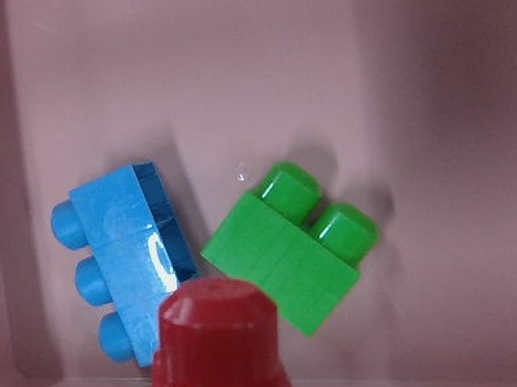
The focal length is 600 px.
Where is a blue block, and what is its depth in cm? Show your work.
Pixel: (118, 214)
Edges: (78, 290), (188, 244)
Apparent span = sqrt((188 - 78)**2 + (290 - 244)**2) = 119 px
True span ~ 6.2 cm
Distance from the camera = focal length * true span / apparent span = 600 * 6.2 / 119 = 31.3 cm
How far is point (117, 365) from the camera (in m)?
0.342
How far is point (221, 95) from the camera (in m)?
0.305
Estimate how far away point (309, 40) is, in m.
0.289
